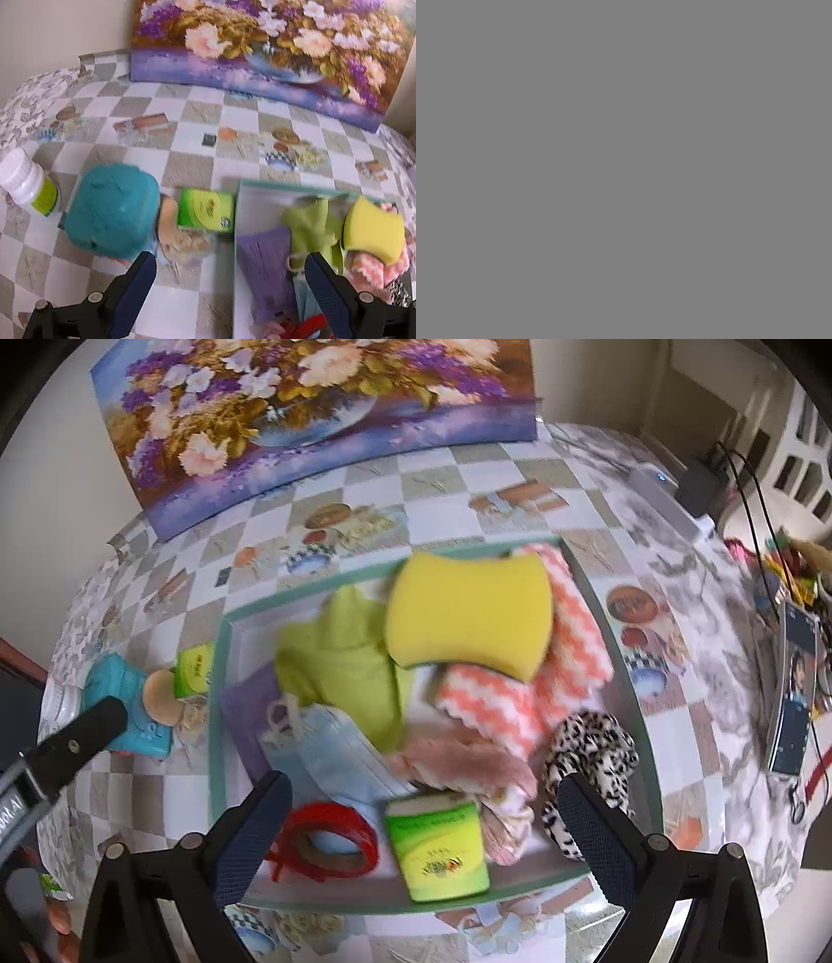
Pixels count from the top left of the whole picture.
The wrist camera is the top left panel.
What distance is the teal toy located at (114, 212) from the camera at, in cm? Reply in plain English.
I'd estimate 15.8cm.
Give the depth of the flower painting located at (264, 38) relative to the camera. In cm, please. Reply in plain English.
The depth is 33.4cm.
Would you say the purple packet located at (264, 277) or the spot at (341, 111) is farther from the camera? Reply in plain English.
That would be the spot at (341, 111).
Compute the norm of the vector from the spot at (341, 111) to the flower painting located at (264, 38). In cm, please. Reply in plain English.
I get 23.4cm.
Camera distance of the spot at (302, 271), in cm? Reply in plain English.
Close to 18.4cm.
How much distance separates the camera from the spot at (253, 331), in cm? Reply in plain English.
17.5cm from the camera.
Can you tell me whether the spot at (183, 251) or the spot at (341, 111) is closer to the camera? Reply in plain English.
The spot at (183, 251), it seems.
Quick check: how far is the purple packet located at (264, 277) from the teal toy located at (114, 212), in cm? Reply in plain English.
approx 15.8cm
